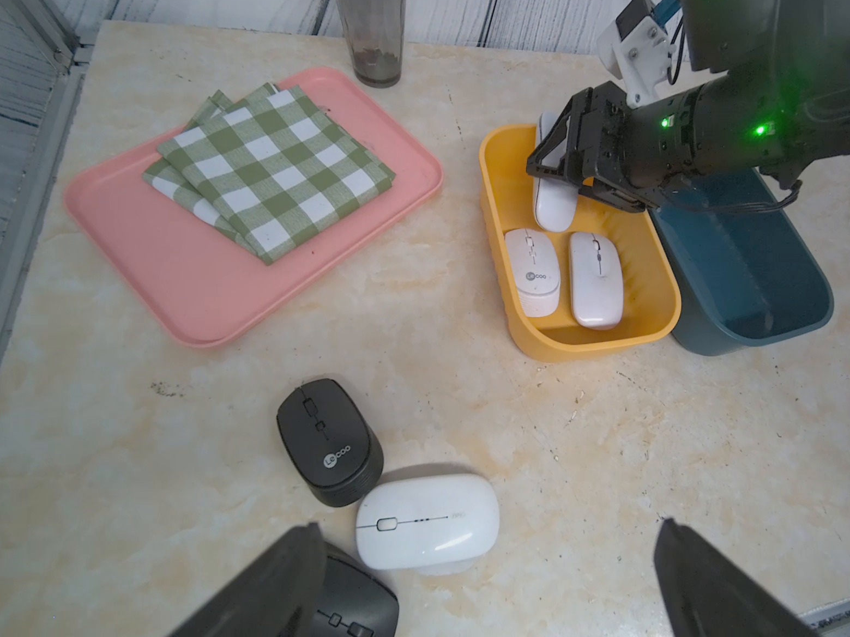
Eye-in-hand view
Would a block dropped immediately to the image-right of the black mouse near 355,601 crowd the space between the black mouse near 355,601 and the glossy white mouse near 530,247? Yes.
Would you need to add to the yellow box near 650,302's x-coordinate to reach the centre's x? No.
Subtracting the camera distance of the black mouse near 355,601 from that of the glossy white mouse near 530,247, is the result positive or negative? Positive.
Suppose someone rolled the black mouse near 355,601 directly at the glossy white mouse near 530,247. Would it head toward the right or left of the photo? Right.
